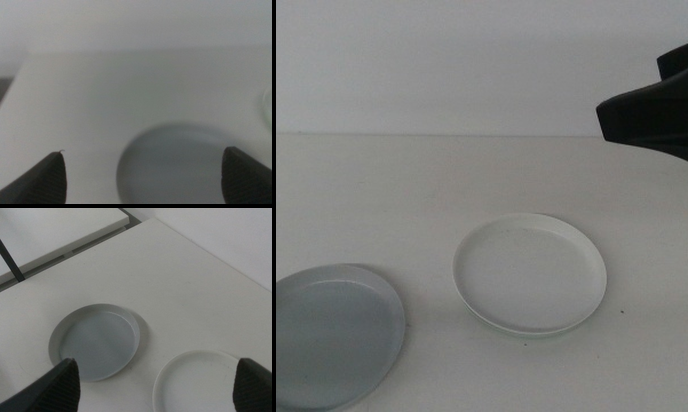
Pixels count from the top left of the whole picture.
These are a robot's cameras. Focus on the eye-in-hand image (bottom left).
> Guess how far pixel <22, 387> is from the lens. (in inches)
18.9 in.
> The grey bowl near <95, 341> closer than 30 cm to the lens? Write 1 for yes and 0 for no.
0
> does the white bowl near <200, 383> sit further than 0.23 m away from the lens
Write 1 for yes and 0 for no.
1
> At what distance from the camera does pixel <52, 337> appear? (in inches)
20.7 in.
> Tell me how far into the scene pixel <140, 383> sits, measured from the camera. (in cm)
46.4 cm.
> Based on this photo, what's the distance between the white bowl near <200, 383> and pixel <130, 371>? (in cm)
12.8 cm.
